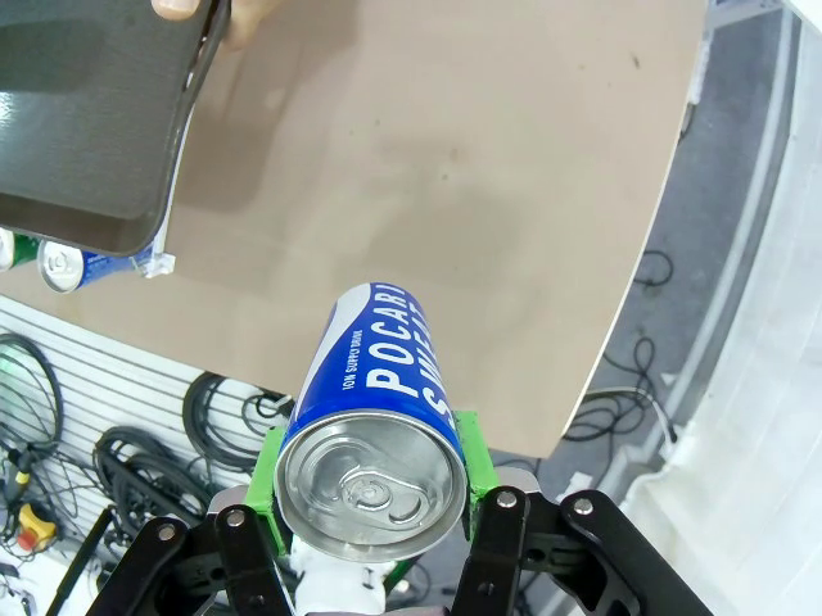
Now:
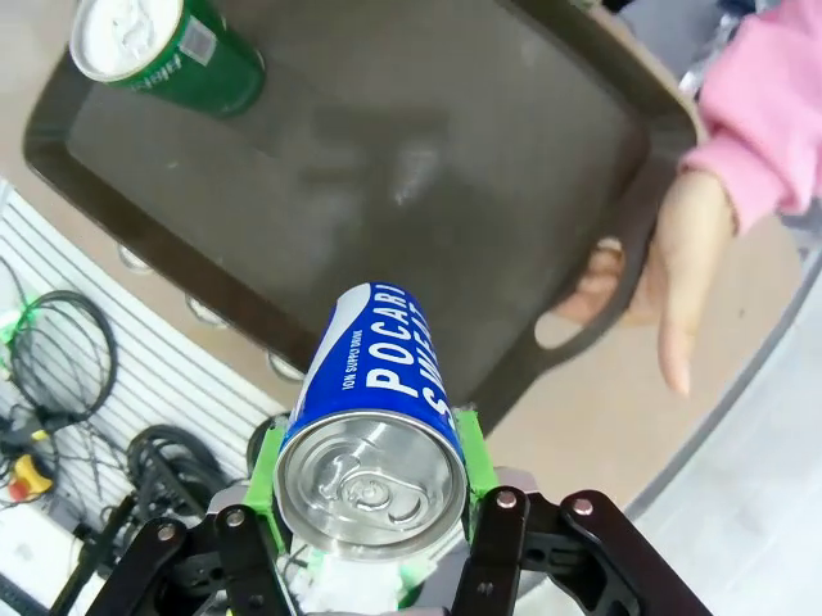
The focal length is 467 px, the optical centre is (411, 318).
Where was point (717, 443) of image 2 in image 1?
[756, 286]
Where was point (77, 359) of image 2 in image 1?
[27, 394]
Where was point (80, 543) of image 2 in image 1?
[94, 576]
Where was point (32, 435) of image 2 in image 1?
[17, 480]
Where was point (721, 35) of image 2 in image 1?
out of view
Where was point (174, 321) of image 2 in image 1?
[43, 306]
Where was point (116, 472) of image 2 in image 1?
[92, 491]
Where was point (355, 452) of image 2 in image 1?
moved
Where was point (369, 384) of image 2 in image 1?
moved
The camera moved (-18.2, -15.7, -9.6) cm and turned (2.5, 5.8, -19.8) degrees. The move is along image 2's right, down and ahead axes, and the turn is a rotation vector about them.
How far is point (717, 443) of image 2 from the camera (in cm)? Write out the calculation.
Match in image 1: (756, 286)
Lens distortion: too large to triangulate
Depth by eye ≈ 156.2 cm
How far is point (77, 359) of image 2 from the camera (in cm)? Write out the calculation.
Match in image 1: (27, 394)
Lens distortion: too large to triangulate
Depth by eye ≈ 64.2 cm
